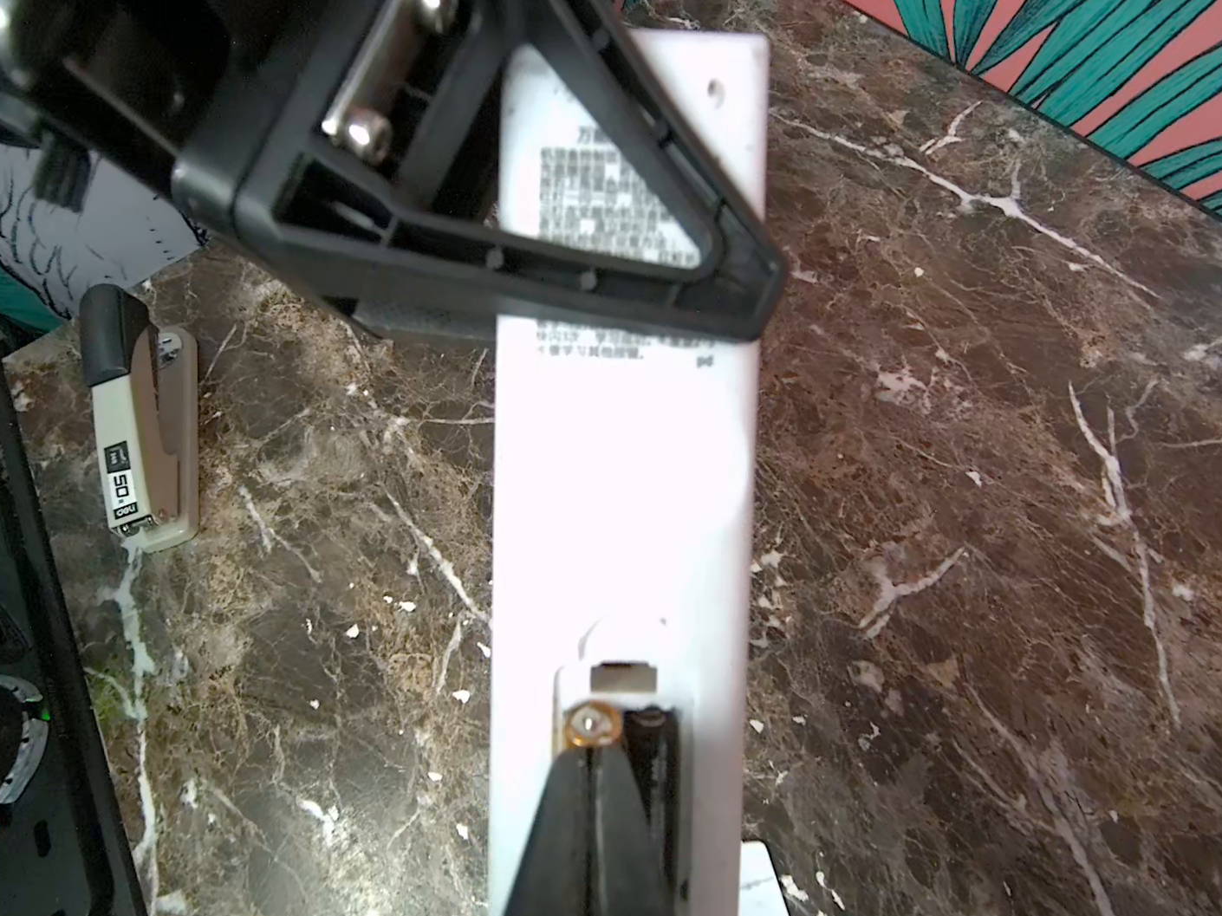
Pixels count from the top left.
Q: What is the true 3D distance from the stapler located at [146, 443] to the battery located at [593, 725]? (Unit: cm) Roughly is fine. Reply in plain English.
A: I get 35 centimeters.
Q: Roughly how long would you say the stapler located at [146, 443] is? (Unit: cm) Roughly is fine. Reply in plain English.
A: I make the stapler located at [146, 443] about 15 centimeters.
